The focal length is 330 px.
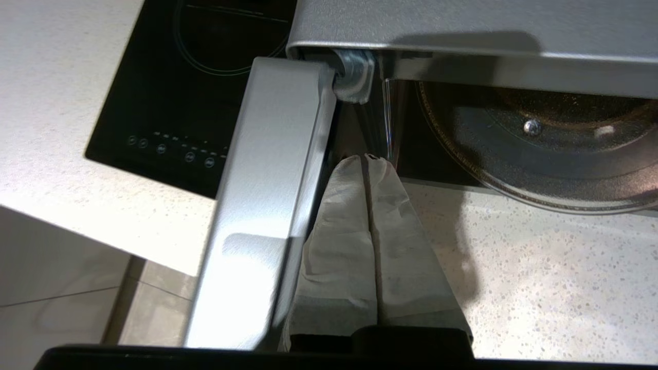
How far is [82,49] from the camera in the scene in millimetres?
486

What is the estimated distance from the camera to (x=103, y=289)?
1141mm

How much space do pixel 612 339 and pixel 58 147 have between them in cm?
70.3

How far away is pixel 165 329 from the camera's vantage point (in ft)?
4.164

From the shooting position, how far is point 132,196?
1.416ft

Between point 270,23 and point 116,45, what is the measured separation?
9.40 inches

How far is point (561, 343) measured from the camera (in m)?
0.317

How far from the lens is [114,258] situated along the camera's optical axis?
1.139m

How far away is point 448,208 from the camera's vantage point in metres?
0.355

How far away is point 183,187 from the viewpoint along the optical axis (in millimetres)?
414

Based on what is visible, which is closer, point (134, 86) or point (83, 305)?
point (134, 86)

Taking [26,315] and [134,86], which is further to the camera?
[26,315]

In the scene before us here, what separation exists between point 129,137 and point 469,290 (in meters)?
0.459

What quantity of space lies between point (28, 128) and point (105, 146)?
5.76 inches

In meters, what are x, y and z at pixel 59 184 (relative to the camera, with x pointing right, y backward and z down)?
(-0.379, -0.459, -0.002)

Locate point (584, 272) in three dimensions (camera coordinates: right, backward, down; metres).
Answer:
(0.250, -0.322, 0.085)
